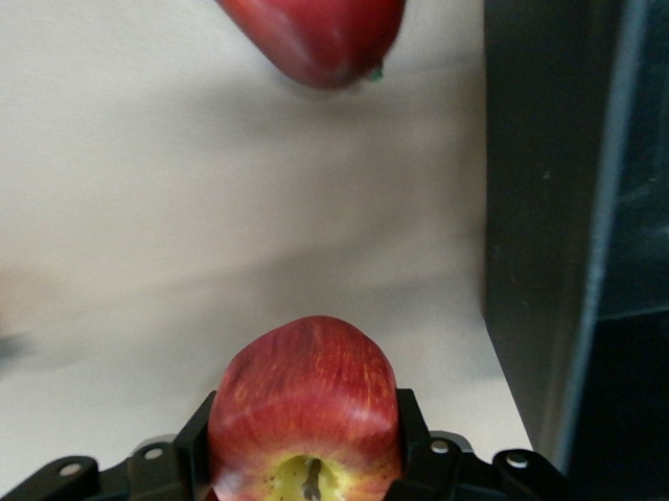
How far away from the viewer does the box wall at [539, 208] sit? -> 13.2 cm
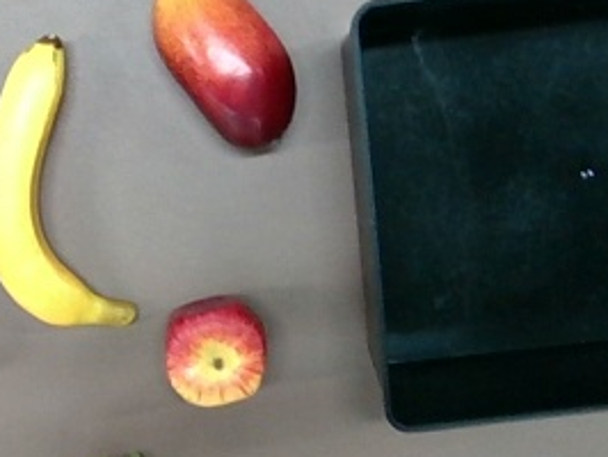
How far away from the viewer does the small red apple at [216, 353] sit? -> 53.3 cm
